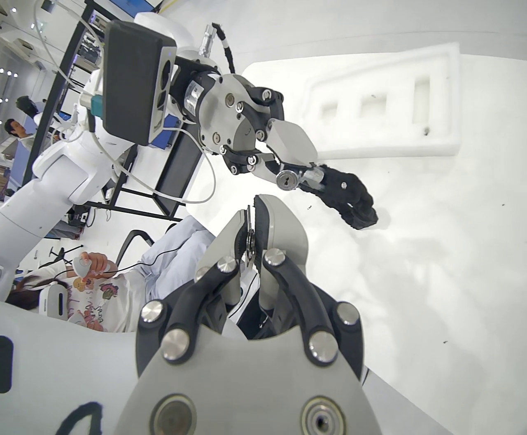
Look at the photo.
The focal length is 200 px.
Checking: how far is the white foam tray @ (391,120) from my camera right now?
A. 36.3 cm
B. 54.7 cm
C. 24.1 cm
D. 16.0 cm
A
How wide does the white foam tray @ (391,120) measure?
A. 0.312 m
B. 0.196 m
A
